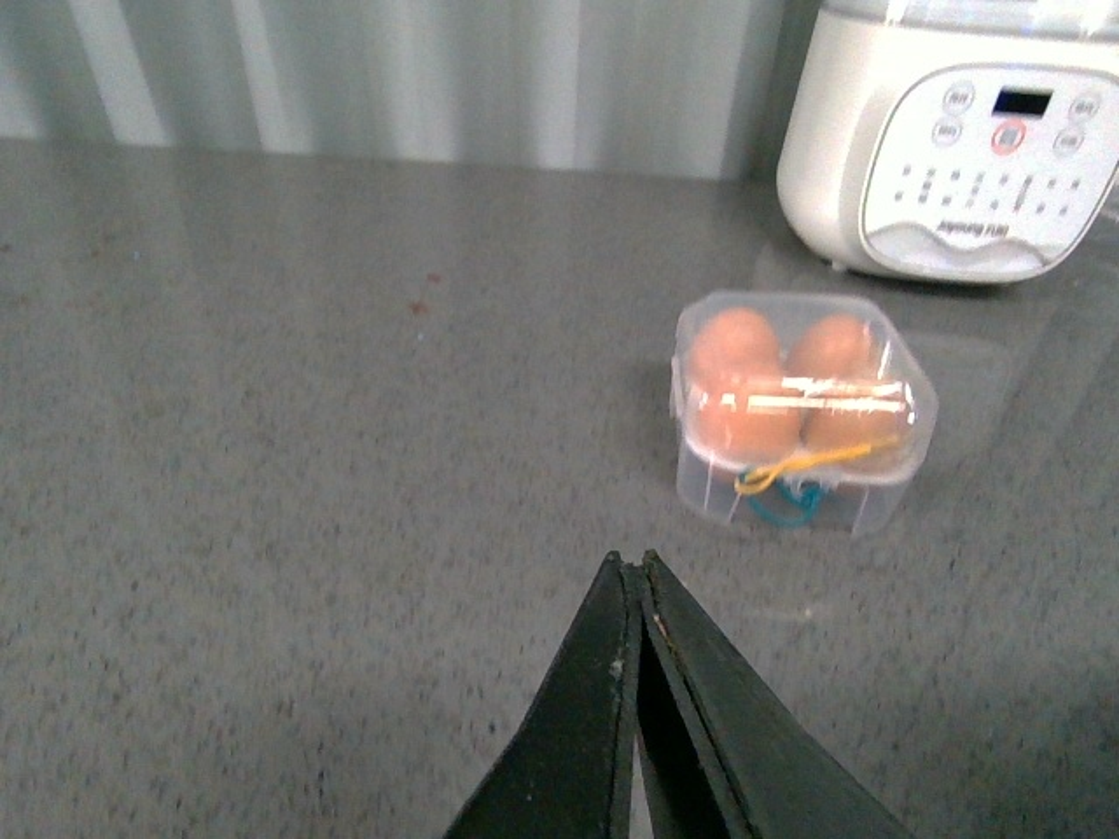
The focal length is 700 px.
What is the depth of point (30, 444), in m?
0.316
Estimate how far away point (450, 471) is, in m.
0.315
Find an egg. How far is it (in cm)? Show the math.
Pixel: (836, 348)
Edges: (787, 361), (872, 336)
Apparent span = √((872 − 787)² + (361 − 336)²) = 89 px
True span ≈ 3.9 cm
Depth = focal length × true span / apparent span = 700 × 3.9 / 89 = 30.7 cm
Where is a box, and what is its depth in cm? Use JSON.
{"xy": [801, 397], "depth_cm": 27.9}
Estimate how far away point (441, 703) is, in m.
0.221
